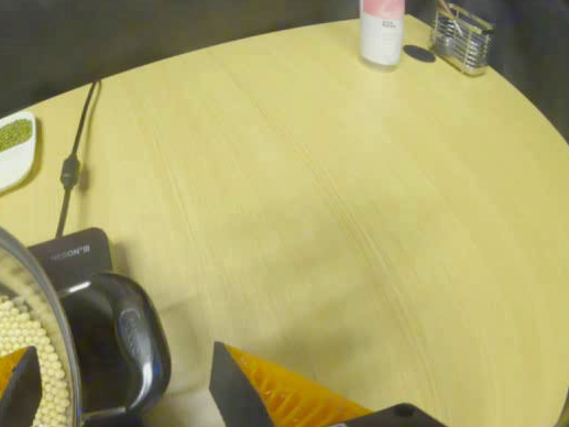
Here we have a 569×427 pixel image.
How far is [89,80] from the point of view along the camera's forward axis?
43.8cm

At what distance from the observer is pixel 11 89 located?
14.46 inches

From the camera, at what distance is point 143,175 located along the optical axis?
34.3cm

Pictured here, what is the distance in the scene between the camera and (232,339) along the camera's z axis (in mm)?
256

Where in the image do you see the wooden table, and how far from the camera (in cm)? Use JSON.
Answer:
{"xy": [349, 183], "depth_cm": 34.9}

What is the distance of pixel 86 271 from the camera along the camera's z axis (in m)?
0.21

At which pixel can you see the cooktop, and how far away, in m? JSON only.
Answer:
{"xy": [79, 251], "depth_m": 0.223}

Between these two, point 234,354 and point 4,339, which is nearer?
point 234,354

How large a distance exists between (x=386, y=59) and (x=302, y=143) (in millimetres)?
219

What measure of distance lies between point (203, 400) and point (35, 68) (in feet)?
1.66

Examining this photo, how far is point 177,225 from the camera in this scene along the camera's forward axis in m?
0.31

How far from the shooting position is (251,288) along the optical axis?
0.922ft

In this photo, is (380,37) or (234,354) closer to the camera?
(234,354)

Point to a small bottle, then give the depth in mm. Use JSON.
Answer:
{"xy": [382, 12], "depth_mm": 380}

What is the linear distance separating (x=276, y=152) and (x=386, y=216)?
0.442 ft

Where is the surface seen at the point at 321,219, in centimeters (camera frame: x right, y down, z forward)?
(3.5, 0.6, 32.2)

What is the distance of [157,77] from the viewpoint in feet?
1.48

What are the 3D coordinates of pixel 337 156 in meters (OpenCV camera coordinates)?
(0.059, -0.064, 0.368)

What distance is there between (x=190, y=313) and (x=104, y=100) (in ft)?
1.17

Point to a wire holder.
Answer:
(459, 37)

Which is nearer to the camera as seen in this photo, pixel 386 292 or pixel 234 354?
pixel 234 354
